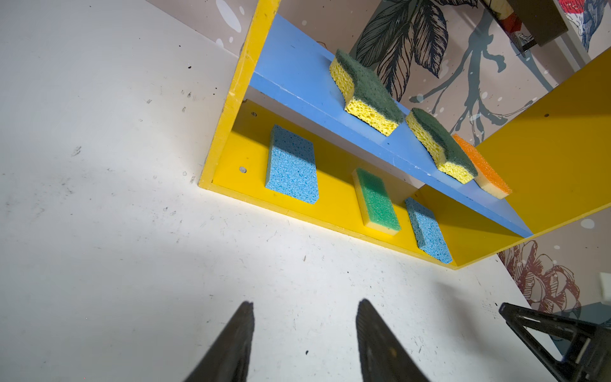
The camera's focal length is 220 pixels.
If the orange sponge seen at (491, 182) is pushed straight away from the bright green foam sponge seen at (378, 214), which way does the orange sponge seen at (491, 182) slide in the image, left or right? Right.
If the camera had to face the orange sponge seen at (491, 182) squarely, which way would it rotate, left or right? Right.
